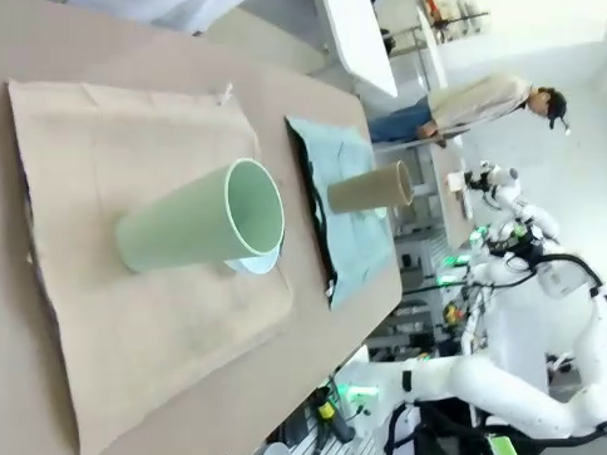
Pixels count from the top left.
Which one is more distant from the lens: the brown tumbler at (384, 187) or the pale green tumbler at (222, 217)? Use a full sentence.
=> From the camera's viewpoint, the farther of the brown tumbler at (384, 187) and the pale green tumbler at (222, 217) is the brown tumbler.
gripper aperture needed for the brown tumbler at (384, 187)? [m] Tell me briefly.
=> In reality, the brown tumbler at (384, 187) is 0.069 m wide.
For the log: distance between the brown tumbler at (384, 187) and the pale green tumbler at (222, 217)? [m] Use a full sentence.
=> As the crow flies, the brown tumbler at (384, 187) to the pale green tumbler at (222, 217) is 0.559 m.
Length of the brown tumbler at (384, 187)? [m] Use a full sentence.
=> In the real world, the longest dimension of the brown tumbler at (384, 187) is about 0.168 m.
